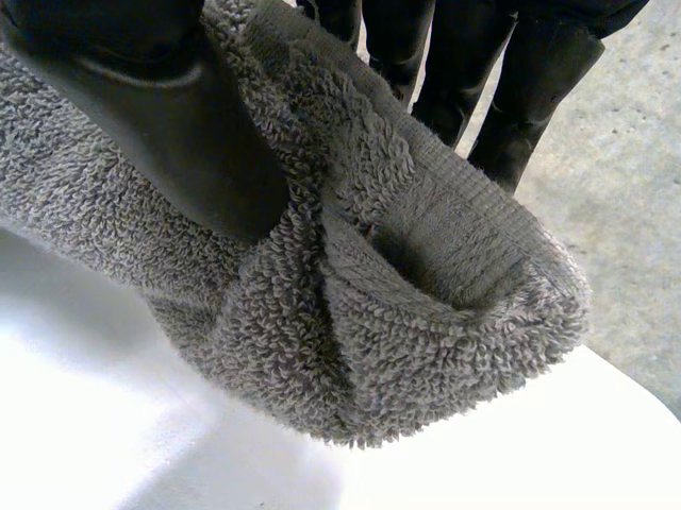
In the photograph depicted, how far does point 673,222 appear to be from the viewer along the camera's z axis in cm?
54.4

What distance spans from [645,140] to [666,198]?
0.080m

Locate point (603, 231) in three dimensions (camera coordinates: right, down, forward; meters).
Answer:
(0.371, -0.029, 0.578)

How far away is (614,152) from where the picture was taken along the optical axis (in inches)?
21.87

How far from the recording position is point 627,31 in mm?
526

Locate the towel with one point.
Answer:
[426,320]

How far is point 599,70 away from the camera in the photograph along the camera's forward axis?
546 millimetres

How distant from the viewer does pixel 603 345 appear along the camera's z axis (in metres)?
0.605

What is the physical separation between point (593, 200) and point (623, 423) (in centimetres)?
29.1

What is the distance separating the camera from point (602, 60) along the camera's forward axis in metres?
0.543

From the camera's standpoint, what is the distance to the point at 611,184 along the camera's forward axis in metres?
0.564

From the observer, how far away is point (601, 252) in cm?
58.4

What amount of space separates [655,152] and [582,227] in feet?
0.415

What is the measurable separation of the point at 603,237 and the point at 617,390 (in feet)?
0.669

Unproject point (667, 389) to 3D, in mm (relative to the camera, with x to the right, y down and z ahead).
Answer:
(463, 193, 581)
